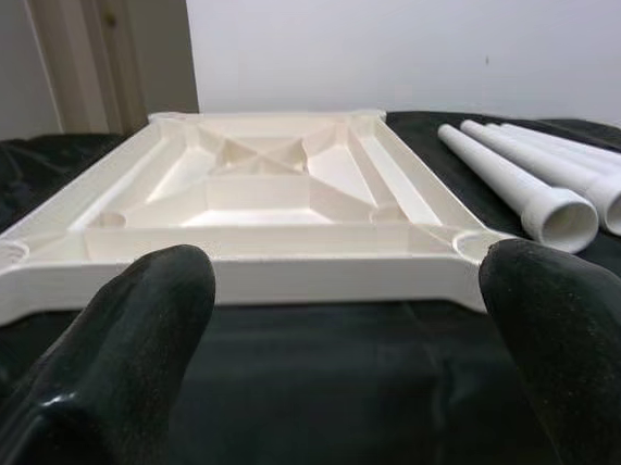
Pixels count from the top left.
Comparing the spot at pixel [221, 172] and the spot at pixel [534, 381], the more distant object is the spot at pixel [221, 172].
Compared with the spot at pixel [571, 265], the spot at pixel [295, 147] is farther from the lens by 0.43 meters.
From where the picture was taken, the spot at pixel [347, 321] is about 0.27 meters away.
By my estimate, the spot at pixel [122, 223] is 0.33 meters from the camera.
The depth of the spot at pixel [523, 317] is 0.08 meters.
The spot at pixel [122, 223] and the spot at pixel [534, 381] sit about 0.31 meters from each other.
The spot at pixel [221, 172] and the spot at pixel [347, 321] are 0.21 meters apart.
Measured in 3D, the distance from the spot at pixel [571, 265] to the spot at pixel [295, 147] is 0.45 meters.
